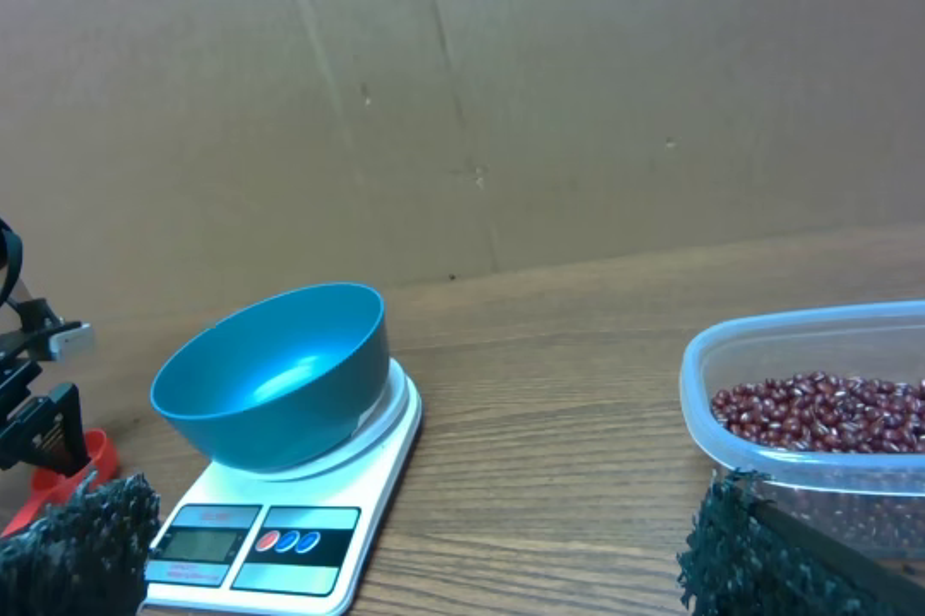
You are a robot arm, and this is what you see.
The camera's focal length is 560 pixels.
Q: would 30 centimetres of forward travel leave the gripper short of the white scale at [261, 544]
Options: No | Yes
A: No
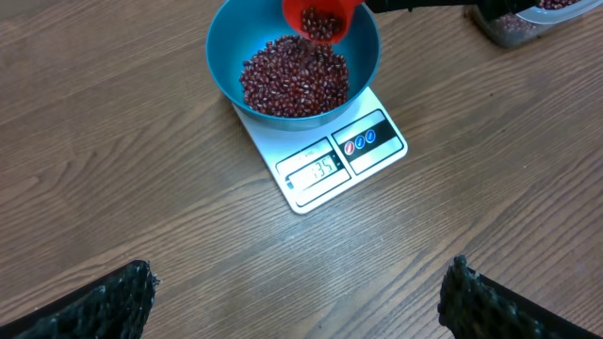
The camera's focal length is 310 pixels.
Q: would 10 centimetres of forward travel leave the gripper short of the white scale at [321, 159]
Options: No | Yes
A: Yes
